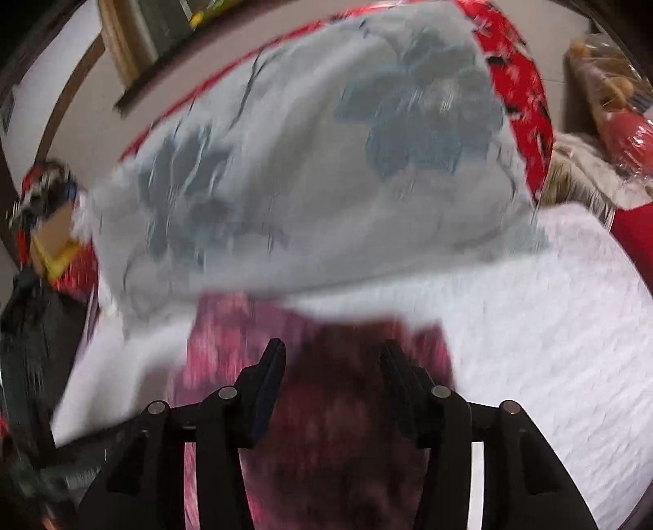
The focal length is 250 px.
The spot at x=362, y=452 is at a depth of twelve centimetres.
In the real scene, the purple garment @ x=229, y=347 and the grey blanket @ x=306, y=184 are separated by fourteen centimetres, point to point.
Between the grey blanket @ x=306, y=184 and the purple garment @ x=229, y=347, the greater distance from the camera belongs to the grey blanket.
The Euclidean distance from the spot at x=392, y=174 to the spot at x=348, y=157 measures four centimetres.
